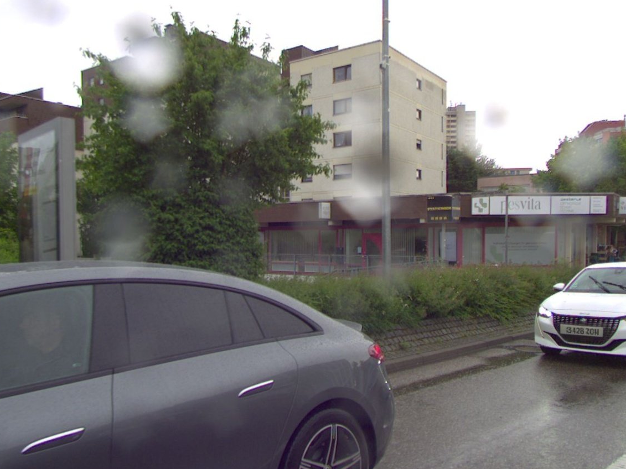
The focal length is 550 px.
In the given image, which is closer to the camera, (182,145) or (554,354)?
(182,145)

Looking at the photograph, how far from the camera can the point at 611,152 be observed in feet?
162

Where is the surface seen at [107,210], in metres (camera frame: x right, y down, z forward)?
(-3.28, -0.37, 8.49)

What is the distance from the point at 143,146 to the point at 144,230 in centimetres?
122

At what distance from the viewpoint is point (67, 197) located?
568 centimetres

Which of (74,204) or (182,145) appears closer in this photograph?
(74,204)

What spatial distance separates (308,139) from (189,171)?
6.35 ft

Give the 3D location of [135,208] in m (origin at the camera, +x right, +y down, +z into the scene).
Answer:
(-2.83, -0.41, 8.53)

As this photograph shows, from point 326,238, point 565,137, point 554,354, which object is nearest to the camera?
point 554,354

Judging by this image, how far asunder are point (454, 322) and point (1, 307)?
29.3 feet

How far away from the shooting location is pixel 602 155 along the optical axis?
4898 centimetres

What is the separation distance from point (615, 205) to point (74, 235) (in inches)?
1079

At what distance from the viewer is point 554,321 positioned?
27.8ft

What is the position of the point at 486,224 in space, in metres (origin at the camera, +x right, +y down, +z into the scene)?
(8.20, -0.41, 27.26)

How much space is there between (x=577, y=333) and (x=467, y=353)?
162 centimetres

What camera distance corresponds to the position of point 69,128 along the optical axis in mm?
5669

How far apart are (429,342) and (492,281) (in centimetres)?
290

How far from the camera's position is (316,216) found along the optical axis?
30.0 m

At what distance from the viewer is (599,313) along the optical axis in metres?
8.08

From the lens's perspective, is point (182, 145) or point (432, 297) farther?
point (432, 297)

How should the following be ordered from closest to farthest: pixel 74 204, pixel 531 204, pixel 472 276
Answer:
pixel 74 204 < pixel 472 276 < pixel 531 204

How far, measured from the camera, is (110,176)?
7973mm

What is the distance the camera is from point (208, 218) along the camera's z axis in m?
7.97
